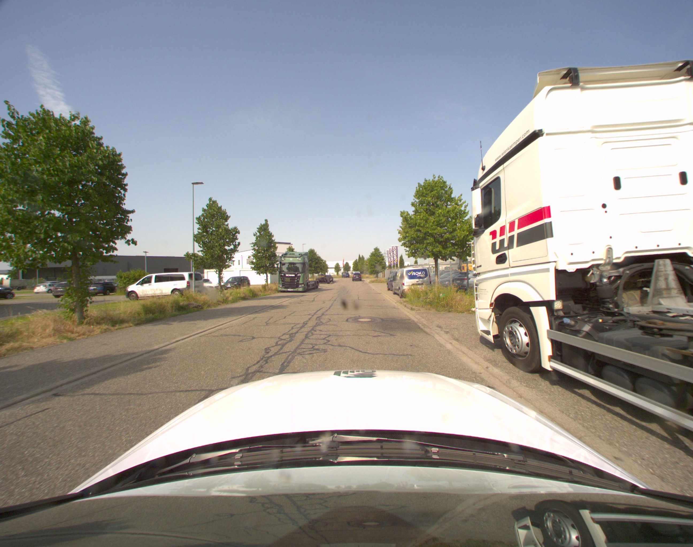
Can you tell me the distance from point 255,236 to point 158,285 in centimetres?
786

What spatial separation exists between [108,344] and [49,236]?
4.17 metres

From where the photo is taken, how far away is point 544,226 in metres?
3.13

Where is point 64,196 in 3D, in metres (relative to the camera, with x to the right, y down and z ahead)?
(-7.46, -1.94, 6.74)

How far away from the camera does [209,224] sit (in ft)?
47.0

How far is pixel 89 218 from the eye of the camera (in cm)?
701

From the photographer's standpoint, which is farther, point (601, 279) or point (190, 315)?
point (190, 315)

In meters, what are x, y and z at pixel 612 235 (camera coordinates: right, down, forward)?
(3.16, -0.43, 3.14)

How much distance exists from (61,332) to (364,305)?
9.88 meters

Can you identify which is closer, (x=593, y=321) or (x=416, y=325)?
(x=593, y=321)

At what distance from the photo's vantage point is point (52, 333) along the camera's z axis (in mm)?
6645

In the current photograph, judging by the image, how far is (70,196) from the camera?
7.07 metres

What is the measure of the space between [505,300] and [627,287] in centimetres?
146

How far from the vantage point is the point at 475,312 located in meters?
4.96

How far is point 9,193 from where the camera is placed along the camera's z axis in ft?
22.1

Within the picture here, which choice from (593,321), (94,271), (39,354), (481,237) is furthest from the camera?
(94,271)

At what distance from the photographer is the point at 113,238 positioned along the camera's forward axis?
25.8 feet

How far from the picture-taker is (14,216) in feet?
20.1

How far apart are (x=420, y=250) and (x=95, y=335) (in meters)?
10.6

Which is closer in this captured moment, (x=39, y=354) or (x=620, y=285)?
(x=620, y=285)

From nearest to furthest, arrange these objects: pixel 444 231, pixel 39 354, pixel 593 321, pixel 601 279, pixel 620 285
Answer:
1. pixel 593 321
2. pixel 601 279
3. pixel 620 285
4. pixel 39 354
5. pixel 444 231

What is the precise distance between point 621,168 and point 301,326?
713 cm

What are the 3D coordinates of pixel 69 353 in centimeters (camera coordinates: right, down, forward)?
(-591, 169, 545)
